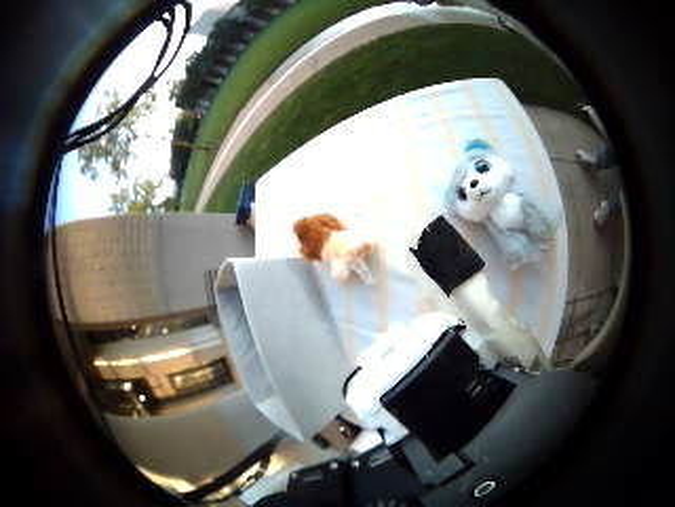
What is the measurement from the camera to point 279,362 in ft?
0.64

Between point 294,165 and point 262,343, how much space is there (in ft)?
1.28

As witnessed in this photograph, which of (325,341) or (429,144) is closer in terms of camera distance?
(429,144)

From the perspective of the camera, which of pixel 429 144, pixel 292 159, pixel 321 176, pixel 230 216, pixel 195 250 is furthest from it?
pixel 230 216

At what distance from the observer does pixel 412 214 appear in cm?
21.1

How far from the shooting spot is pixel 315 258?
10.19 inches

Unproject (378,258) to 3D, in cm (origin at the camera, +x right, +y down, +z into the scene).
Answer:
(6.6, 1.4, 24.5)

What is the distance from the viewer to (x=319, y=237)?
0.24 metres

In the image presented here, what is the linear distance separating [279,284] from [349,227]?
0.507 ft

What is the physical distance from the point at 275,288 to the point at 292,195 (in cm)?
23.4

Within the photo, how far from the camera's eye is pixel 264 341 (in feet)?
0.64

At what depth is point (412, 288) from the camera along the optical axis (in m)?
0.21

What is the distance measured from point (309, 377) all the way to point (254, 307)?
146mm

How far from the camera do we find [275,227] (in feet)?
1.38

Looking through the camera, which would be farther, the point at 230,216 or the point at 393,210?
the point at 230,216

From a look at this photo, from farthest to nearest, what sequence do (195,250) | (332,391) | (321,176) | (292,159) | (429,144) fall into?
1. (195,250)
2. (292,159)
3. (321,176)
4. (332,391)
5. (429,144)

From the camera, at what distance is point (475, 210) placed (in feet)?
0.42

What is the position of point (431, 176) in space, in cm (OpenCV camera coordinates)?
(13.2, -10.2, 19.0)

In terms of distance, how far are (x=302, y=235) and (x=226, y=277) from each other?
0.22m

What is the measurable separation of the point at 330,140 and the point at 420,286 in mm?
326

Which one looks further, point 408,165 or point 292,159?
point 292,159

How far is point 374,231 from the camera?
9.80 inches

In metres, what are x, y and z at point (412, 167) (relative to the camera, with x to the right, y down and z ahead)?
(0.111, -0.120, 0.206)
